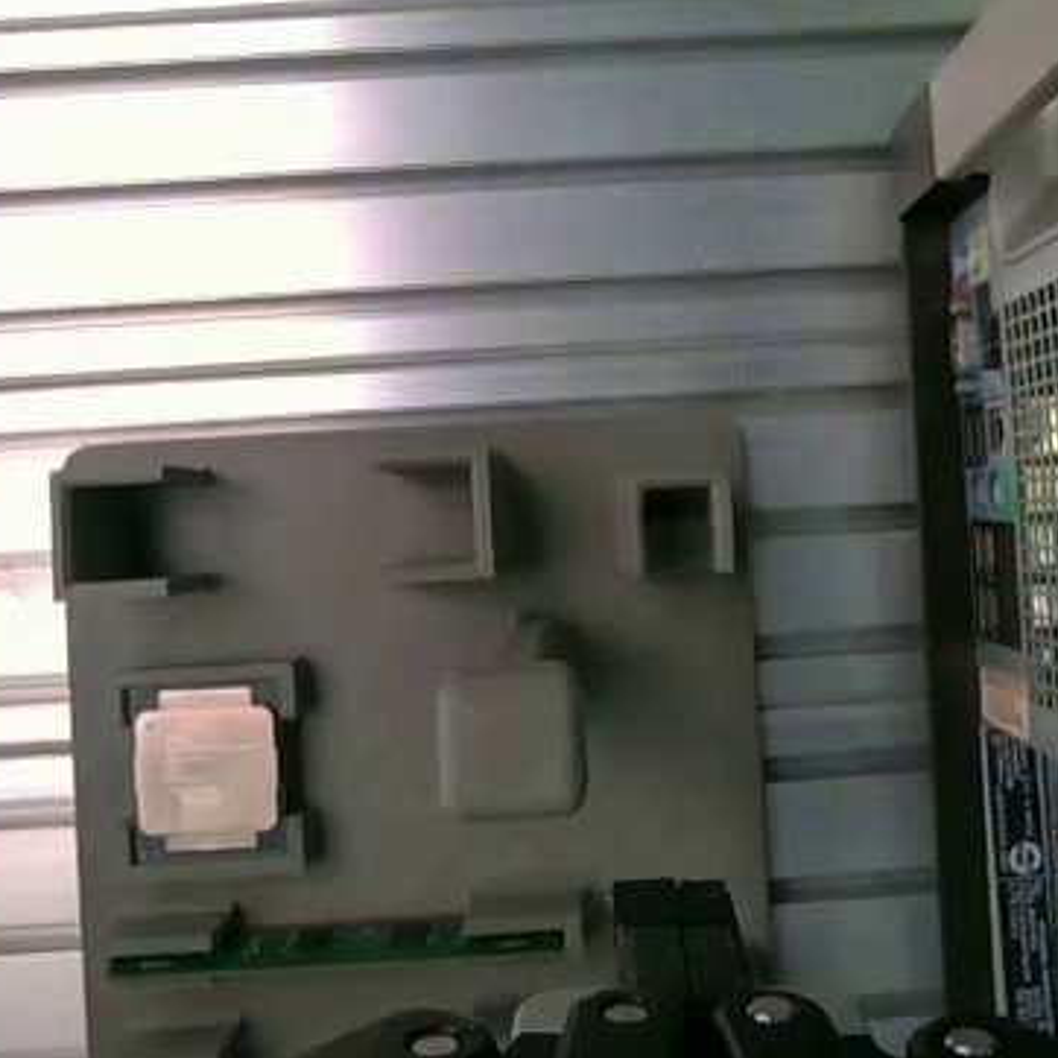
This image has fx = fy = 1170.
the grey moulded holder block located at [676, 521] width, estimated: 34 mm.
